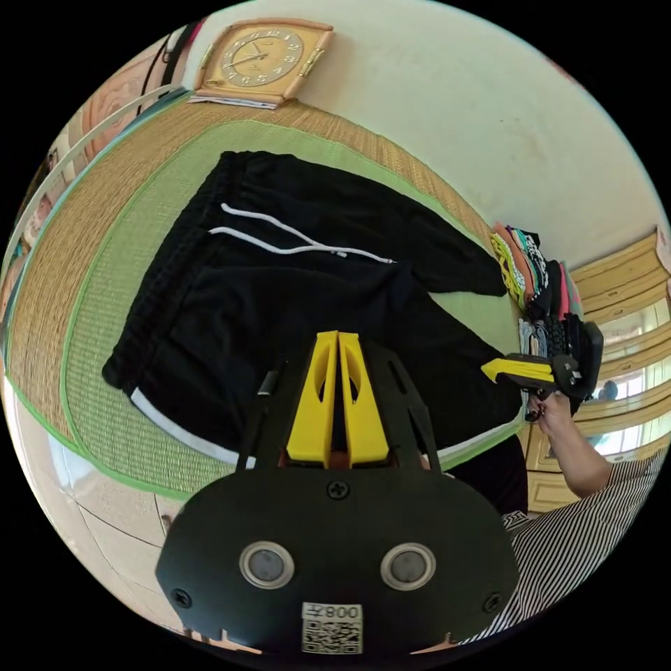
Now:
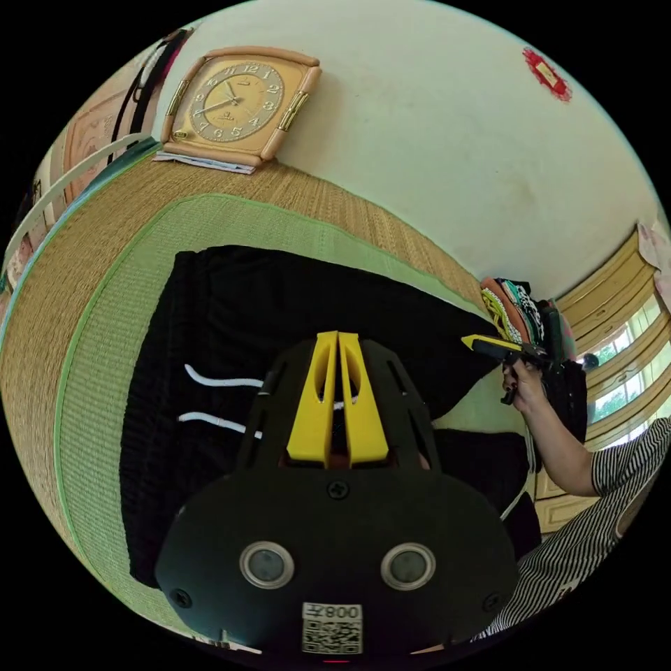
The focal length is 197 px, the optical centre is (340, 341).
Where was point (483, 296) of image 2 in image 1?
[491, 239]
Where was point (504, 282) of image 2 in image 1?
[514, 231]
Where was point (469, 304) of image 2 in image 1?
[472, 235]
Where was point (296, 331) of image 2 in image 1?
[302, 195]
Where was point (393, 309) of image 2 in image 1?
[386, 202]
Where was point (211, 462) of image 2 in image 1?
[223, 256]
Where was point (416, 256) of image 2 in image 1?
[421, 182]
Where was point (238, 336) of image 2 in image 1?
[260, 192]
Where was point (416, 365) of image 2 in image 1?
[403, 244]
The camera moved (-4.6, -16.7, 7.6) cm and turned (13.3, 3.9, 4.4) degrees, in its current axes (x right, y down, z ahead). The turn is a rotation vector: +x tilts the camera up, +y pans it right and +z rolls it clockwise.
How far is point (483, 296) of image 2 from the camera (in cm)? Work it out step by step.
In image 1: (491, 239)
Lens distortion: too large to triangulate
Depth by eye ≈ 87.2 cm
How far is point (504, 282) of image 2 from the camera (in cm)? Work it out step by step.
In image 1: (514, 231)
Lens distortion: too large to triangulate
Depth by eye ≈ 81.2 cm
